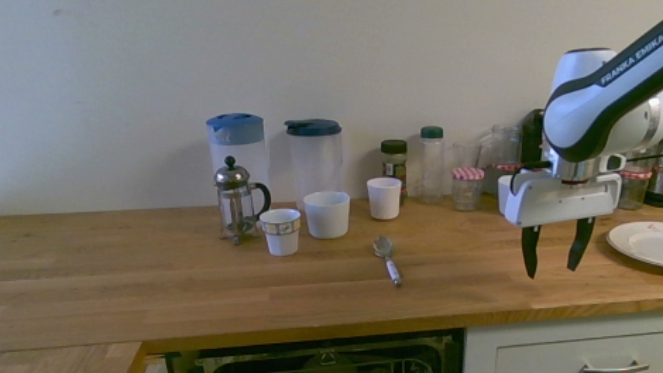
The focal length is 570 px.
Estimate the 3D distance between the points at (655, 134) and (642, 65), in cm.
14.7
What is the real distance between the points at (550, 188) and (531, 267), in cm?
13.6
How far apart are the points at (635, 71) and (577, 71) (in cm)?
16.4
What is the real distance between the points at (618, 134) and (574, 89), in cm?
7.8
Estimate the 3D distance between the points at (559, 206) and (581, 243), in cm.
9.7
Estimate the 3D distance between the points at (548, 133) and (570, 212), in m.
0.202
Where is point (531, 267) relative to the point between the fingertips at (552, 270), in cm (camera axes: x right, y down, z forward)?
-4.3, -0.5, -3.1
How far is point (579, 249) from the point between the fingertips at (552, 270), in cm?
5.5
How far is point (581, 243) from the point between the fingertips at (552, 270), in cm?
6.5
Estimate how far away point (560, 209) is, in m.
0.874
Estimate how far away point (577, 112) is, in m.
0.679
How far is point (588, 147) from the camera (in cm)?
68.8
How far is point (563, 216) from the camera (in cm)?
88.1
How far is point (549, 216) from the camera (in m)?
0.870
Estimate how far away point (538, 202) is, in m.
0.851
